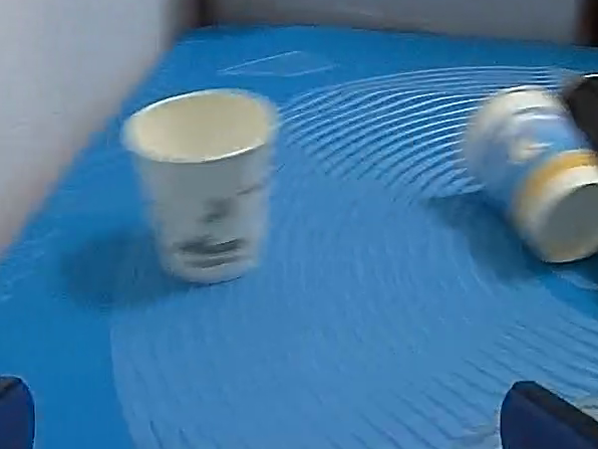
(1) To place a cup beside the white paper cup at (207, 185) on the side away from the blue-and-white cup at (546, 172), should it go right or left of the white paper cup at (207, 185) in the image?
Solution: Left.
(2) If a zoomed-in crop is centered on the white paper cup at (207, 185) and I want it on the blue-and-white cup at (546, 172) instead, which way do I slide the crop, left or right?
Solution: Right.
